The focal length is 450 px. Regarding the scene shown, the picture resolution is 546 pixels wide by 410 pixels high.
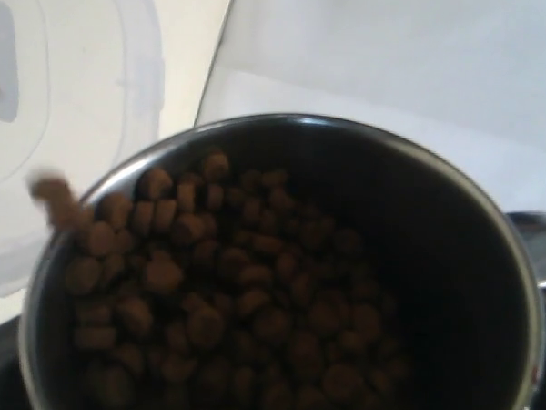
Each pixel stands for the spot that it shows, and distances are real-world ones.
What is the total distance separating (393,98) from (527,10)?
0.109 m

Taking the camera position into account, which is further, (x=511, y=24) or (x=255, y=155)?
(x=511, y=24)

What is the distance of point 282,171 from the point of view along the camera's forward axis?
0.375 feet

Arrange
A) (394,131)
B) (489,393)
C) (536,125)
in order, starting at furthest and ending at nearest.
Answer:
(394,131) → (536,125) → (489,393)

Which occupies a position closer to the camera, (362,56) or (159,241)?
(159,241)

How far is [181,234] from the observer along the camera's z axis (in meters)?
0.105

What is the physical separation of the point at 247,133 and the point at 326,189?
0.024 m

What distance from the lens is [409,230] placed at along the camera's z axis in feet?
0.341

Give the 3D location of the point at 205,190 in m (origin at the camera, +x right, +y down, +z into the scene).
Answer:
(-0.017, -0.004, 0.113)

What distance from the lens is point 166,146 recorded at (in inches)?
4.16

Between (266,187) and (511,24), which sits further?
(511,24)

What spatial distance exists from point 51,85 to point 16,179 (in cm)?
6.7

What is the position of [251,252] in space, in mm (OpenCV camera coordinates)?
(-5, 12, 110)

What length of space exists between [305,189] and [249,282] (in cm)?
3.0

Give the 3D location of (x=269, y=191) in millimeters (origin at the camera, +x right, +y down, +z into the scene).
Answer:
(-1, -3, 116)

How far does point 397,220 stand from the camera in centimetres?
10.5

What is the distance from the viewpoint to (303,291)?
0.315 feet

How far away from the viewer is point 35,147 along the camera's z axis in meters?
0.299

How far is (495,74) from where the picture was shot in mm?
326

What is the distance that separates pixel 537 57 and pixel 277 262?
0.303 meters

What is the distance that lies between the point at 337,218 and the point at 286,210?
0.52 inches

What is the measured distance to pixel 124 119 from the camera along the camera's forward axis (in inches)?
14.64

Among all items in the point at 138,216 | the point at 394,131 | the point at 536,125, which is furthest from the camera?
the point at 394,131
